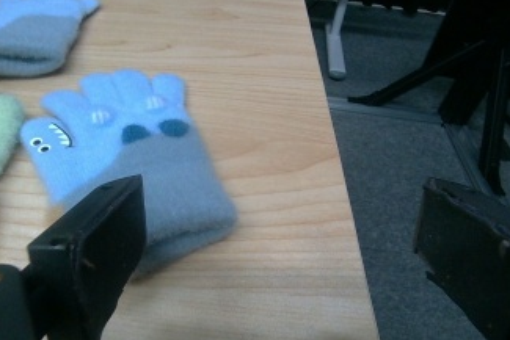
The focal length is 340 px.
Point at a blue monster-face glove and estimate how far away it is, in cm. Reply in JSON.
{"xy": [132, 149], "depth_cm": 15.1}
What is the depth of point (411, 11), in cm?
187.6
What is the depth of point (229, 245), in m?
0.138
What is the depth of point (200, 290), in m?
0.125
